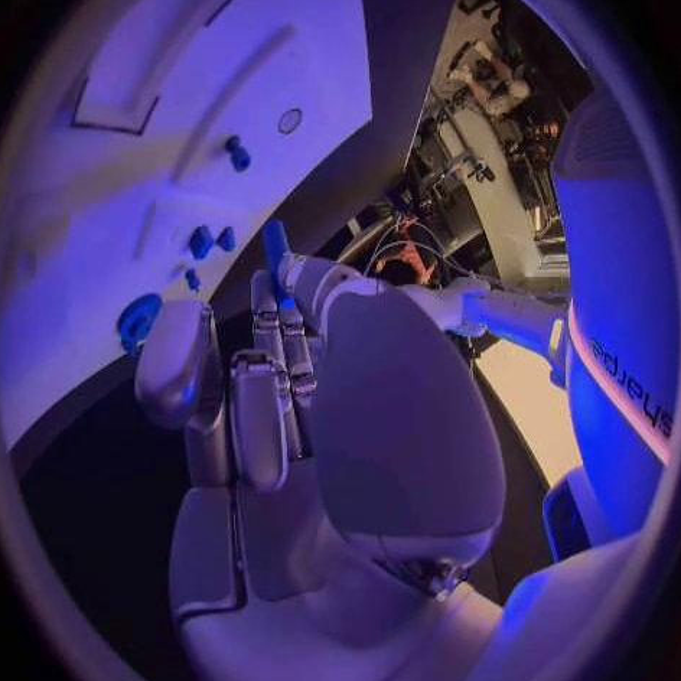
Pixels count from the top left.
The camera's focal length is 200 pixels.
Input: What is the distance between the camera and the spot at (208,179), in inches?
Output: 4.3
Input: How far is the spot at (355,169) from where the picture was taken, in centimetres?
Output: 28.7
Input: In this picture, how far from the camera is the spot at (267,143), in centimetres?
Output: 12.2
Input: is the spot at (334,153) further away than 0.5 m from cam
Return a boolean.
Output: False
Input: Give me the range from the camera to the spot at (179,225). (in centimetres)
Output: 12.1
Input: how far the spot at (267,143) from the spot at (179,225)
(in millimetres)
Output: 93
